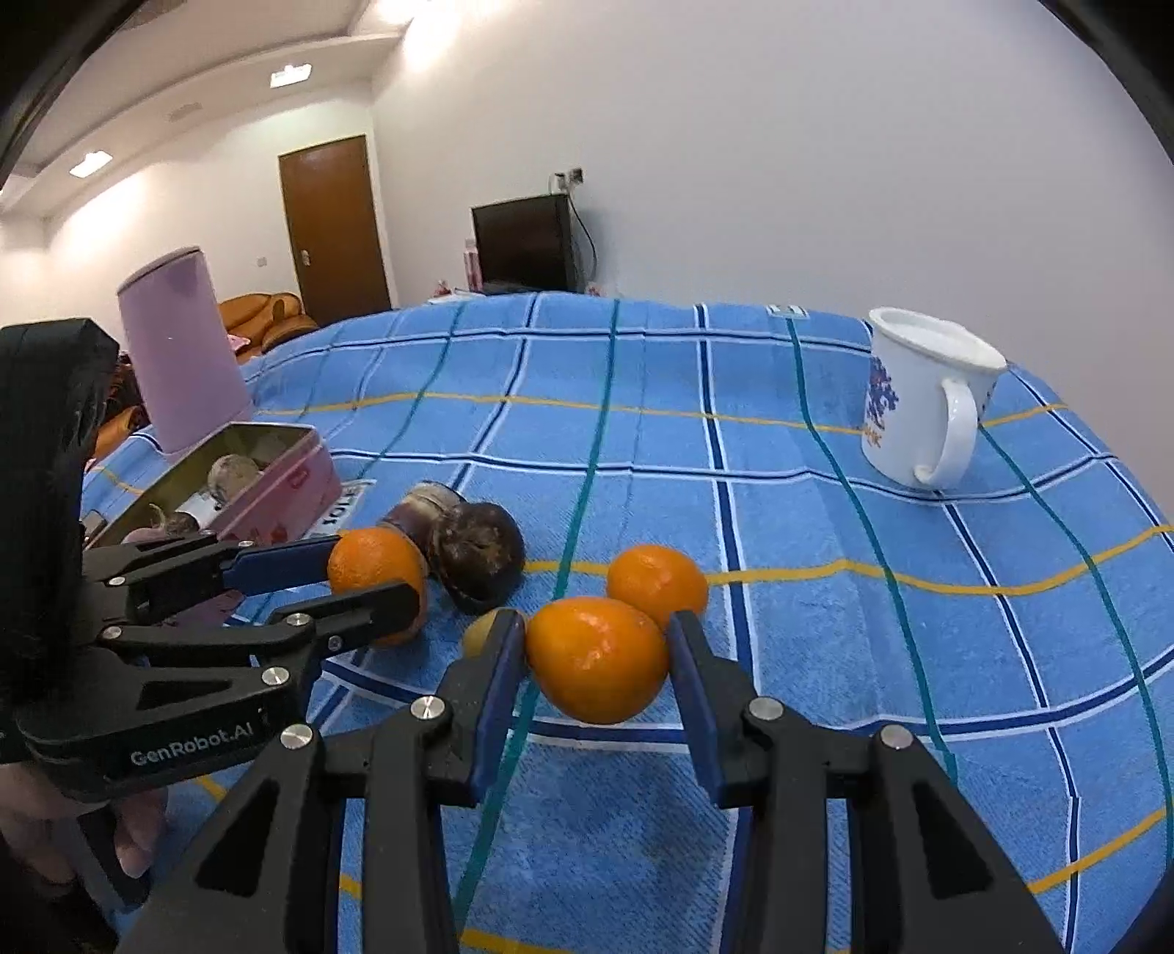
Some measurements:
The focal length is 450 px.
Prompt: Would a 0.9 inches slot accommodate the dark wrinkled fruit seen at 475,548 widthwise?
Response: No

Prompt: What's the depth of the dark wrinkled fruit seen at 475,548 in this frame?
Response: About 6.8 inches

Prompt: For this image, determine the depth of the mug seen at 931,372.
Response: About 7.4 inches

